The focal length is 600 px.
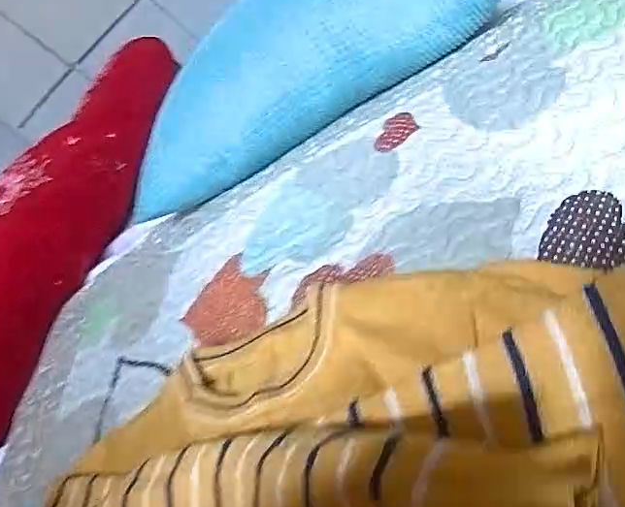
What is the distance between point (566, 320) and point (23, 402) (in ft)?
2.000

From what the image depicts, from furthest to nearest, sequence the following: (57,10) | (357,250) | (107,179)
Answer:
(57,10) → (107,179) → (357,250)

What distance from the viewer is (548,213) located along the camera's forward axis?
1.034ft

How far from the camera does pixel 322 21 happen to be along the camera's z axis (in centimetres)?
50.3

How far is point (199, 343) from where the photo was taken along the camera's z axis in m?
0.477

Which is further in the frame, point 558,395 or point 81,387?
point 81,387

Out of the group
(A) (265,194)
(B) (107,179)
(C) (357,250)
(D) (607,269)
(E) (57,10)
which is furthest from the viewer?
(E) (57,10)

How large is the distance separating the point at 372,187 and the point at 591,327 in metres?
0.252

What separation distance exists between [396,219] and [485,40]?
0.209 meters

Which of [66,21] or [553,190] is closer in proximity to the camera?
[553,190]

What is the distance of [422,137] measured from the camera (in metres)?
0.437

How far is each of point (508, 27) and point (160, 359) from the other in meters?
0.424

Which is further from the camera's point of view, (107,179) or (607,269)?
(107,179)

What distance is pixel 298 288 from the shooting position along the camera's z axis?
0.426 m

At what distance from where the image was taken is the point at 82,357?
585 millimetres

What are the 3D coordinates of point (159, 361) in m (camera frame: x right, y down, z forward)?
(-0.131, 0.092, 0.495)

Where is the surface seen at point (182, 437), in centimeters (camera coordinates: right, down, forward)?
(-8.5, 12.2, 37.6)

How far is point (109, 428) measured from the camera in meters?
0.471

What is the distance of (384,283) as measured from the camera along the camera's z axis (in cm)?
33.7

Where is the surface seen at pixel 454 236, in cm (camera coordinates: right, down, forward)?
(8.5, -1.4, 35.3)

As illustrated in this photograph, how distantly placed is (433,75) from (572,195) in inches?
8.67

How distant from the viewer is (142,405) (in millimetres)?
467

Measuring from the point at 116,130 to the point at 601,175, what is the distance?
0.829 m
